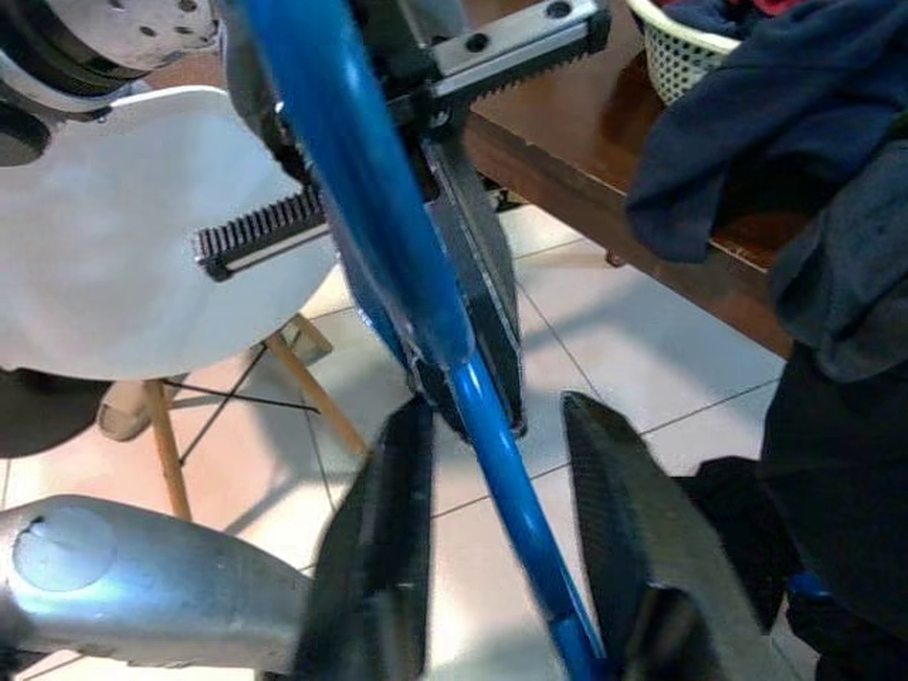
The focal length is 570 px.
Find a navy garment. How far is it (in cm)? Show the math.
Pixel: (809, 95)
Edges: (722, 65), (831, 182)
Span in pixels = √((831 − 722)² + (182 − 65)²) = 160 px
True span ≈ 10.4 cm
Distance from the camera = focal length × true span ÷ span in pixels = 570 × 10.4 ÷ 160 = 37.0 cm
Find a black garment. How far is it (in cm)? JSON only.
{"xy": [815, 410], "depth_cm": 34.3}
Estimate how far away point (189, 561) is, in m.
0.36
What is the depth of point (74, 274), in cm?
53.4
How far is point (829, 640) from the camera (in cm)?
81.1
